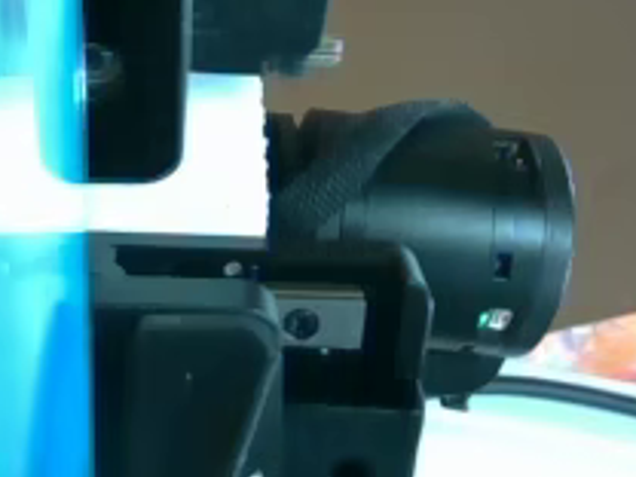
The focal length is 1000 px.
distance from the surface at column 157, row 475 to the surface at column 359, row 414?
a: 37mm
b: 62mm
b
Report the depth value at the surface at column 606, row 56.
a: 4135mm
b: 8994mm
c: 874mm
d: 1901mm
c
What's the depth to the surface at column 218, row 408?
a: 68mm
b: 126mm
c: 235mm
b
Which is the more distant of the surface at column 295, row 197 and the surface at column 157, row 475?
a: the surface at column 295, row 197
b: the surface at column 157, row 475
a
